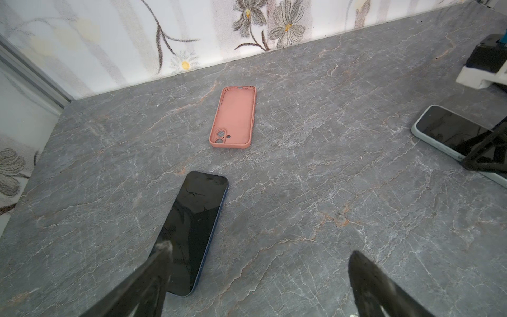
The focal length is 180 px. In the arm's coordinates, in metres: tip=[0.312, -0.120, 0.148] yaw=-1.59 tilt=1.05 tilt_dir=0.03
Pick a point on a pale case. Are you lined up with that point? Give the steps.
Pale case: pixel (453, 137)
Going straight down, the gripper lands at: (268, 270)
Error right in the image ≈ 0.295 m
Error up in the image ≈ 0.161 m
Image right, in the arm's axes = (cos(yaw), sin(yaw)) = (cos(-1.59), sin(-1.59)) = (-0.019, -1.000)
Image up, in the arm's axes = (-sin(yaw), cos(yaw)) = (1.000, -0.019)
Move = error right * image right + error up * image up = 0.295 * (-0.019, -1.000) + 0.161 * (1.000, -0.019) = (0.155, -0.298) m
Goal = tip + move = (0.312, -0.120) + (0.155, -0.298) = (0.467, -0.418) m
Distance to move = sqrt(0.155^2 + (-0.298)^2) = 0.336 m
Lined up (within 0.02 m)? 0.336 >= 0.02, so no
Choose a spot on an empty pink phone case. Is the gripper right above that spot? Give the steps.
Empty pink phone case: pixel (233, 118)
Going straight down, the gripper lands at: (268, 270)
Error right in the image ≈ -0.058 m
Error up in the image ≈ 0.238 m
Image right, in the arm's axes = (cos(yaw), sin(yaw)) = (cos(-1.59), sin(-1.59)) = (-0.019, -1.000)
Image up, in the arm's axes = (-sin(yaw), cos(yaw)) = (1.000, -0.019)
Move = error right * image right + error up * image up = -0.058 * (-0.019, -1.000) + 0.238 * (1.000, -0.019) = (0.239, 0.053) m
Goal = tip + move = (0.312, -0.120) + (0.239, 0.053) = (0.551, -0.067) m
Distance to move = sqrt(0.239^2 + 0.053^2) = 0.245 m
Lined up (within 0.02 m)? 0.245 >= 0.02, so no
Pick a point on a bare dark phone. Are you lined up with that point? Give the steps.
Bare dark phone: pixel (195, 233)
Going straight down, the gripper lands at: (268, 270)
Error right in the image ≈ -0.097 m
Error up in the image ≈ 0.042 m
Image right, in the arm's axes = (cos(yaw), sin(yaw)) = (cos(-1.59), sin(-1.59)) = (-0.019, -1.000)
Image up, in the arm's axes = (-sin(yaw), cos(yaw)) = (1.000, -0.019)
Move = error right * image right + error up * image up = -0.097 * (-0.019, -1.000) + 0.042 * (1.000, -0.019) = (0.044, 0.096) m
Goal = tip + move = (0.312, -0.120) + (0.044, 0.096) = (0.356, -0.024) m
Distance to move = sqrt(0.044^2 + 0.096^2) = 0.106 m
Lined up (within 0.02 m)? 0.106 >= 0.02, so no
